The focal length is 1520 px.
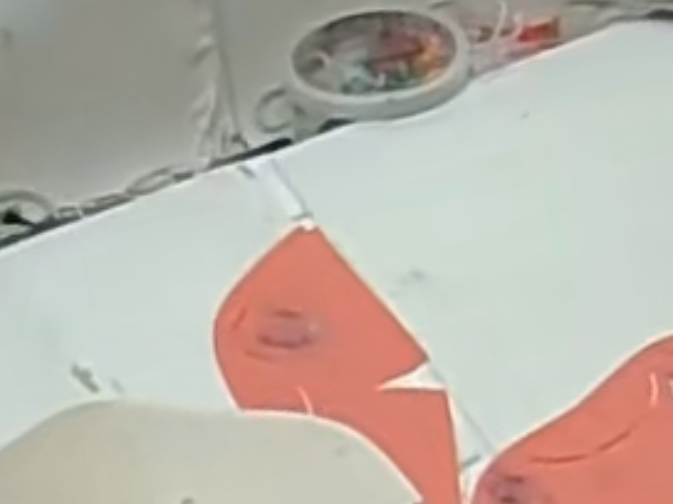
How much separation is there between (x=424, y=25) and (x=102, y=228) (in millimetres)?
206

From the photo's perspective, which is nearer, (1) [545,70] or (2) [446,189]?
(2) [446,189]

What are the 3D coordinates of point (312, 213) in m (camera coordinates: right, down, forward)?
(-0.010, -0.016, 0.653)

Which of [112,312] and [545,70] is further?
[545,70]

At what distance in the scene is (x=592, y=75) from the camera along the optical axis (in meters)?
0.727

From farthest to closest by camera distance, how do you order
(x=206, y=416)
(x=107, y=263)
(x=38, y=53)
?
(x=38, y=53), (x=107, y=263), (x=206, y=416)

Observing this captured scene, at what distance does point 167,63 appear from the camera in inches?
29.30

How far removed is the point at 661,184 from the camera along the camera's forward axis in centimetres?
66.2

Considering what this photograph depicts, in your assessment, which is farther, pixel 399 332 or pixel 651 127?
pixel 651 127

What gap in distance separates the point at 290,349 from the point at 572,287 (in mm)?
120

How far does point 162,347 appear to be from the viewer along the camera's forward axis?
1.956ft

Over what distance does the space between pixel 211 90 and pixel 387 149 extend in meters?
0.113

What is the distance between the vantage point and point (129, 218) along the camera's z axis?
663mm

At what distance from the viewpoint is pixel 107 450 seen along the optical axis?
558 millimetres

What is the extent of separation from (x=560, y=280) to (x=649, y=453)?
10.3cm

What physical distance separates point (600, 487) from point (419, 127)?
0.226 meters

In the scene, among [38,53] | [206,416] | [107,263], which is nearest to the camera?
[206,416]

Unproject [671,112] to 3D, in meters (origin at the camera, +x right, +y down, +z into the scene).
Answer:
(0.156, -0.065, 0.697)

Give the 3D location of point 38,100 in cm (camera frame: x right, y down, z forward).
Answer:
(-13.6, -7.0, 71.7)

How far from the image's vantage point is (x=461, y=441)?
1.802 ft

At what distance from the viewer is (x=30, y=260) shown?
25.54 inches

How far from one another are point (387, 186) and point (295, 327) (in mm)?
97

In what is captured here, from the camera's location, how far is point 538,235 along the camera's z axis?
2.110 feet
